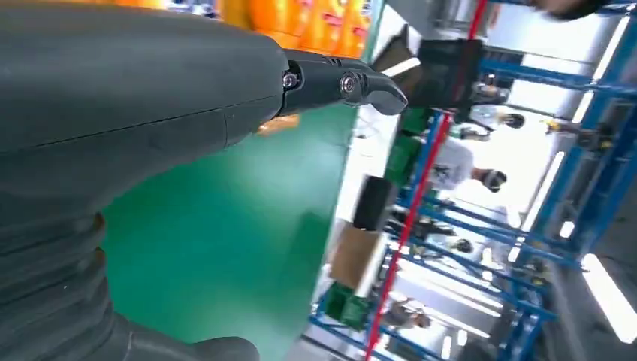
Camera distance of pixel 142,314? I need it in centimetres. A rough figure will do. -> 36
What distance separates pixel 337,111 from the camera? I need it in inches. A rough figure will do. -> 29
